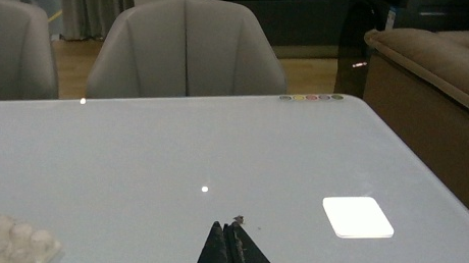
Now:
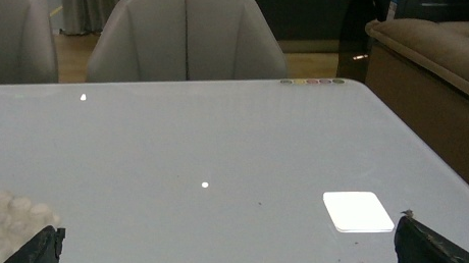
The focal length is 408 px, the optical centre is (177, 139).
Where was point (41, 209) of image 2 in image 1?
[42, 236]
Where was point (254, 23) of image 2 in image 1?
[253, 38]
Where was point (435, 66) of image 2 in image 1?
[434, 78]
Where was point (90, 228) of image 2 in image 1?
[90, 255]
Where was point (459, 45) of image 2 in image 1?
[457, 57]
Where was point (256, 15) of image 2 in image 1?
[255, 30]
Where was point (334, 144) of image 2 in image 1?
[333, 164]
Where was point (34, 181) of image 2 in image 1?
[34, 205]
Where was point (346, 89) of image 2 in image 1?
[344, 105]
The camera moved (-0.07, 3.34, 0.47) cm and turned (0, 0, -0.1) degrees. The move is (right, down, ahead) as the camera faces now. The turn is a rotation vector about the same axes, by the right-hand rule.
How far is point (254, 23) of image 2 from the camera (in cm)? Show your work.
In image 1: (253, 38)
Lens distortion: small
Without the rotation = (253, 38) rotated by (0, 0, 0.1) degrees = (253, 38)
Parallax in y = 38 - 23 = 15 px
Pixels from centre = 38 - 139 = -101 px
Depth = (focal length * move down - pixels from centre * move ahead) / parallax = (408 * 3.34 - (-101) * 0.47) / 15 = (1362.72 - (-47.47)) / 15 = 1410.19 / 15 = 94.0 cm
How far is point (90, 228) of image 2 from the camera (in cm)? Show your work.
In image 1: (90, 255)
Lens distortion: small
Without the rotation = (90, 255) rotated by (0, 0, 0.1) degrees = (90, 255)
Parallax in y = 255 - 228 = 27 px
Pixels from centre = 255 - 139 = 116 px
Depth = (focal length * move down - pixels from centre * move ahead) / parallax = (408 * 3.34 - 116 * 0.47) / 27 = (1362.72 - 54.52) / 27 = 1308.2 / 27 = 48.5 cm
